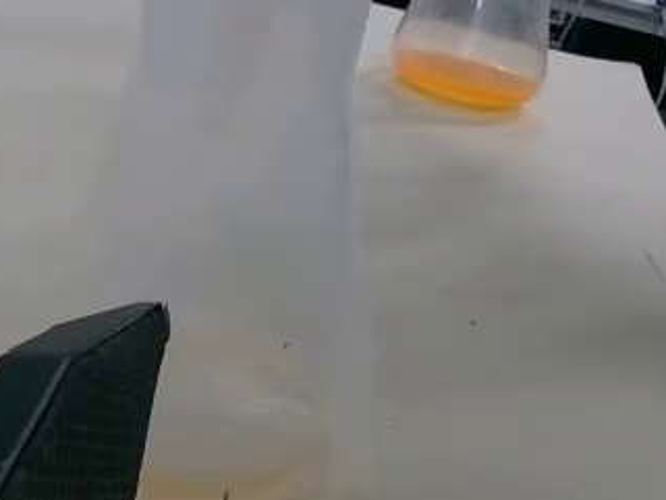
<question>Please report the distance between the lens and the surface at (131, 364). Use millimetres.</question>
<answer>91</answer>
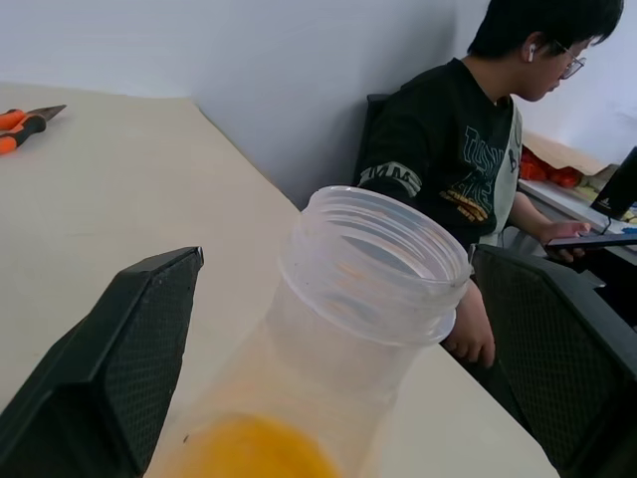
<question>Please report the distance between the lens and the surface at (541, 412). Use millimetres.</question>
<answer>71</answer>
